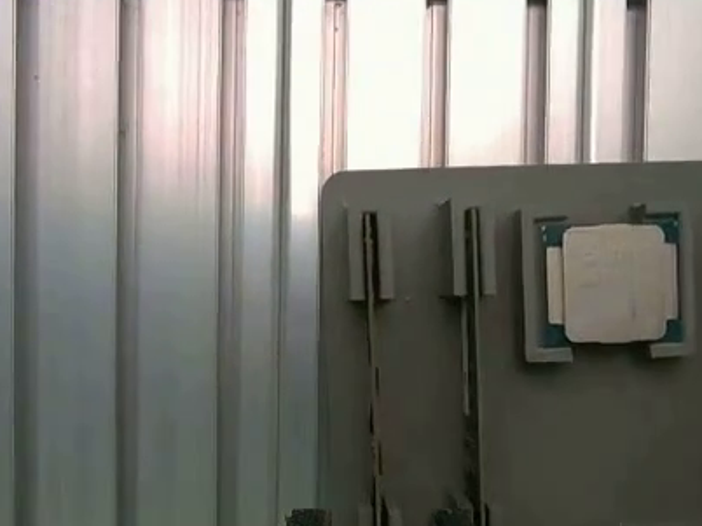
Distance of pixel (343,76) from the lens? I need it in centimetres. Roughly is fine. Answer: 28
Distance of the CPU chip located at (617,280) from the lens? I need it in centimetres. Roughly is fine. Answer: 25
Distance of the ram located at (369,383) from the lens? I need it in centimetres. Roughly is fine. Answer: 26
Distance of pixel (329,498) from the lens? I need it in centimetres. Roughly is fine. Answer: 26
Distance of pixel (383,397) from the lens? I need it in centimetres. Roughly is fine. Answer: 26
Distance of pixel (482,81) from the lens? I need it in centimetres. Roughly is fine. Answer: 28
